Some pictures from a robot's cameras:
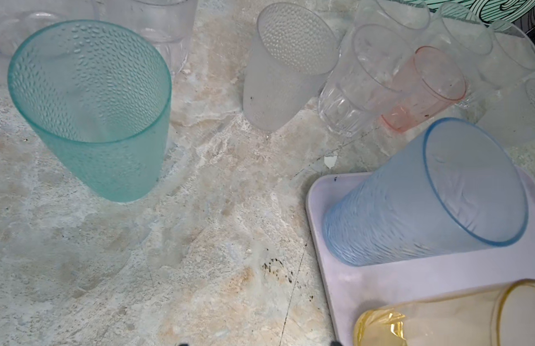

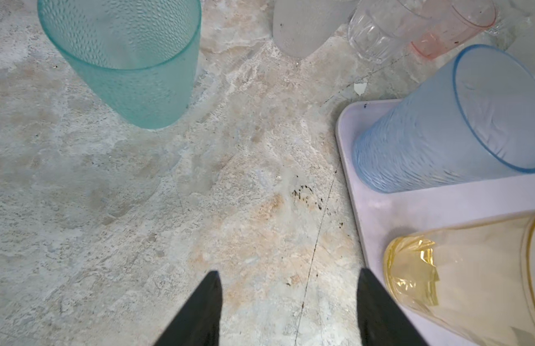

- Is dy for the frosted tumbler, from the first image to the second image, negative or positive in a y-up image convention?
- Positive
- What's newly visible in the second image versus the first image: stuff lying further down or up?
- Down
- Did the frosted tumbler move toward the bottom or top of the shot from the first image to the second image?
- Top
